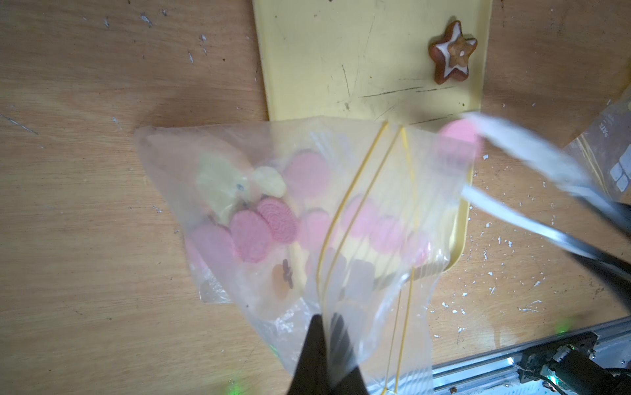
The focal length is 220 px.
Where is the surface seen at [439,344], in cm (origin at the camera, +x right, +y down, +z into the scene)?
(18.5, 21.6, 35.3)

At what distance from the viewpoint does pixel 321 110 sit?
0.681 feet

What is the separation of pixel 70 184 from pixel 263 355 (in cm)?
24.1

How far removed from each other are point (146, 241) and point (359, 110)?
0.226 metres

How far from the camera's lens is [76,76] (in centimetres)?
15.6

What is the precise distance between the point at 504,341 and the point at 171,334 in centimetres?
53.1

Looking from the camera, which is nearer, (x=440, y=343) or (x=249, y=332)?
(x=249, y=332)

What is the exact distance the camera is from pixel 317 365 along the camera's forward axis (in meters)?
0.068

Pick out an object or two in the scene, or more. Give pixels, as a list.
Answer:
- clear glossy plastic resealable bag [177, 164]

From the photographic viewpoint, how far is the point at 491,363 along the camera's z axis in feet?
1.313

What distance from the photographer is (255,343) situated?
25.7cm

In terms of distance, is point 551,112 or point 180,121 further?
point 551,112

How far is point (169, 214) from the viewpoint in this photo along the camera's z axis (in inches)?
7.71

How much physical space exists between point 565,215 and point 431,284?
25.4cm

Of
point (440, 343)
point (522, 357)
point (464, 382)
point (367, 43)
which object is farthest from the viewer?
point (522, 357)

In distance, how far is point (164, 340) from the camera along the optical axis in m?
0.225

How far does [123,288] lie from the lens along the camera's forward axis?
0.661ft

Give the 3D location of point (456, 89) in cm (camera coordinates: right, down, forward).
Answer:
(14.5, -11.2, 24.1)
